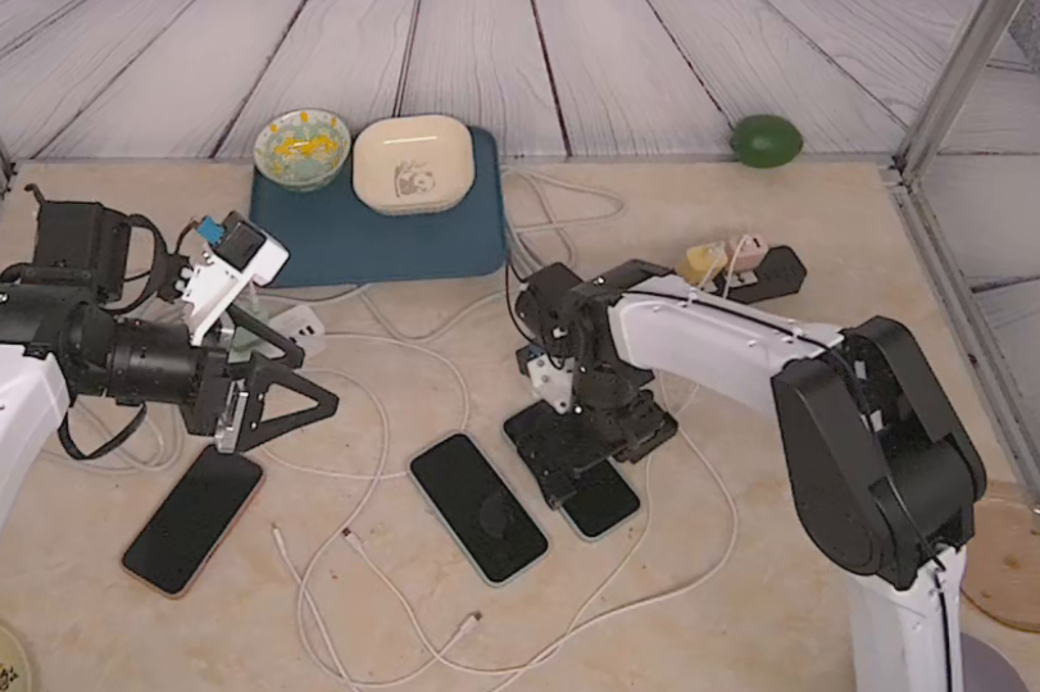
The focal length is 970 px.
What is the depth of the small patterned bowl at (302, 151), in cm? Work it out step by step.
Opposite edges: (253, 151), (350, 151)
True span ≈ 12.0 cm
Span in the image = 350 - 253 = 97 px
Distance = focal length × true span / span in the image = 970 × 12.0 / 97 = 120.0 cm
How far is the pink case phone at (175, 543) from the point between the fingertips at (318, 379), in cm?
29.5
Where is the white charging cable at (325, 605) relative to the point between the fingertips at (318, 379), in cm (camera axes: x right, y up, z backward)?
-0.7, -22.5, -14.4
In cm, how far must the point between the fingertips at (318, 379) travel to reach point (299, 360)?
4.7
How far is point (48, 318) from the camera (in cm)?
56.2
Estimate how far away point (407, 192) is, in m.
1.172
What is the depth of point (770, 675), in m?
0.831
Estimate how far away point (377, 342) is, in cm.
105.6
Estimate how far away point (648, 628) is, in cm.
85.9
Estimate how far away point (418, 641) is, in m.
0.852
